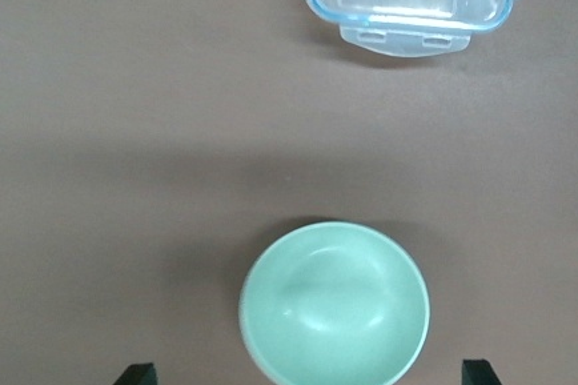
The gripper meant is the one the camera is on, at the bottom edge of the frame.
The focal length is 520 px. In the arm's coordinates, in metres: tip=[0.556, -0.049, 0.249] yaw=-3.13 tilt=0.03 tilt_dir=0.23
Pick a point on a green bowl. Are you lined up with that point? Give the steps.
Green bowl: at (333, 297)
Where the gripper would land: (336, 225)
Error right in the picture ≈ -0.004 m
Error up in the picture ≈ -0.060 m
Picture right, in the arm's axes = (cos(yaw), sin(yaw)) = (cos(-3.13), sin(-3.13)) = (-1.000, -0.012)
Picture up, in the arm's axes = (-sin(yaw), cos(yaw)) = (0.012, -1.000)
Move = error right × picture right + error up × picture up = -0.004 × (-1.000, -0.012) + (-0.060) × (0.012, -1.000) = (0.003, 0.060) m
Target = tip + move = (0.556, -0.049) + (0.003, 0.060) = (0.559, 0.011) m
Distance to move = √(0.003² + 0.060²) = 0.060 m
Lined up (within 0.02 m)? 0.060 ≥ 0.02, so no
